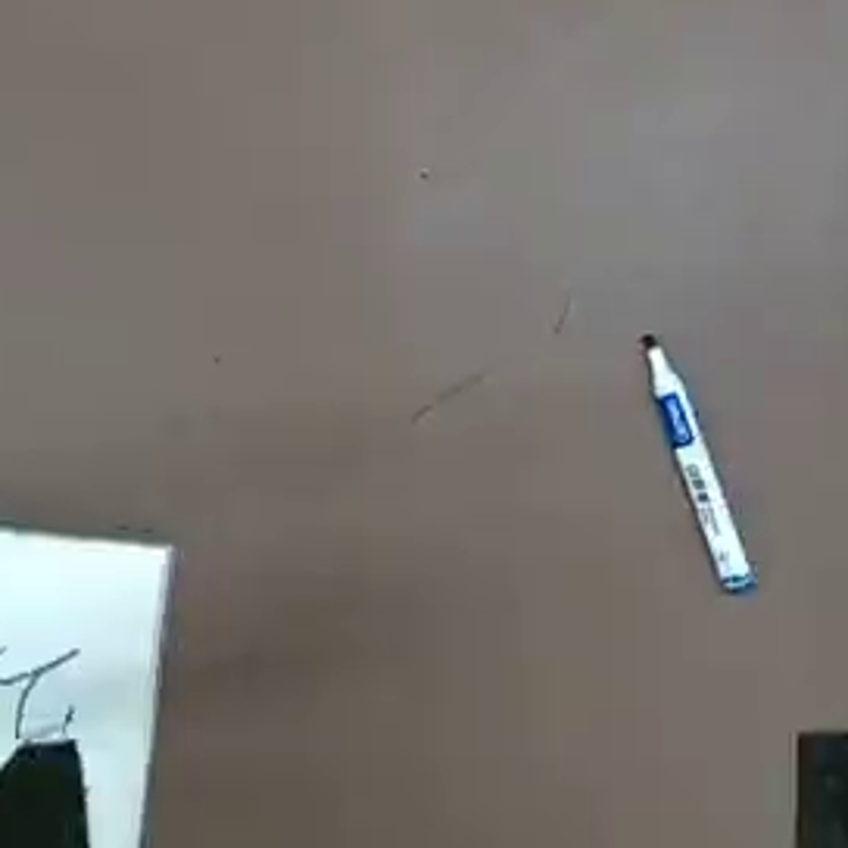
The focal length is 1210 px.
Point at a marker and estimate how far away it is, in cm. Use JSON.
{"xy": [678, 409], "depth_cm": 60.1}
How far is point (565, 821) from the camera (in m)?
0.62
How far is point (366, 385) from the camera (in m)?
0.61
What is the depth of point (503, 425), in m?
0.61
